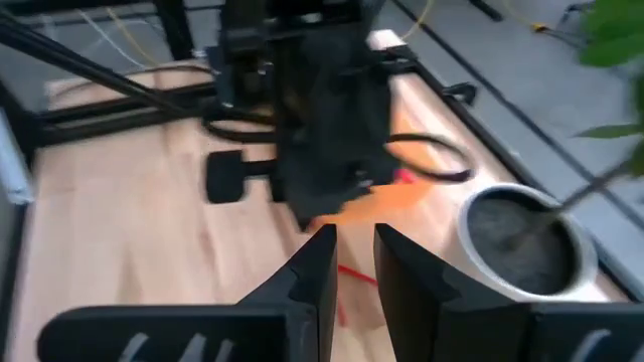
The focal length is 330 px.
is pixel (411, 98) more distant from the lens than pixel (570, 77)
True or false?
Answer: False
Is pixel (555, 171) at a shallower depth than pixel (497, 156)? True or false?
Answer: False
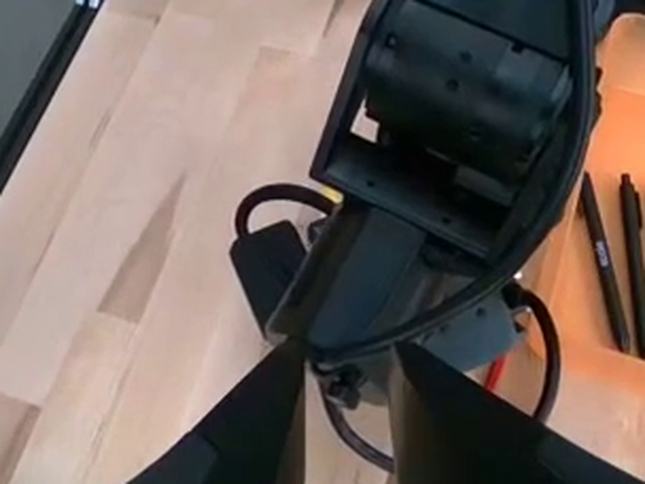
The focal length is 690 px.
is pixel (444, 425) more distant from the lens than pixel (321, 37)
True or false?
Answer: False
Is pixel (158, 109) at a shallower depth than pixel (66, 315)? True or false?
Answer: False
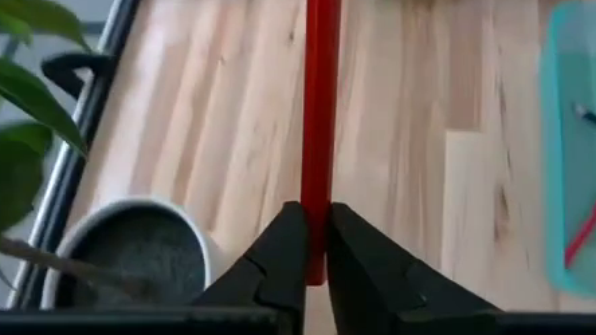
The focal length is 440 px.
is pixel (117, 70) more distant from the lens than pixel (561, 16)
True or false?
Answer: True
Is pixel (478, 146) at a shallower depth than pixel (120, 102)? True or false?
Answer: True
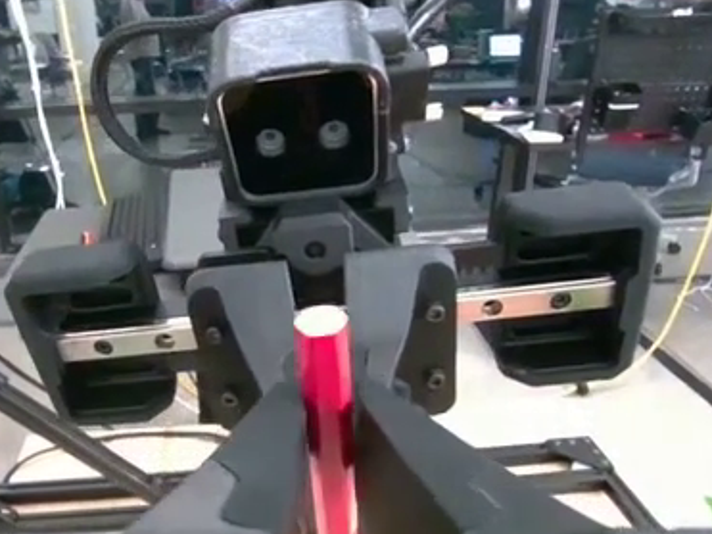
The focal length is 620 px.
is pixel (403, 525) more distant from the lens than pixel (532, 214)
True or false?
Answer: False
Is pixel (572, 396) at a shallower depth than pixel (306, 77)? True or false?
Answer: False
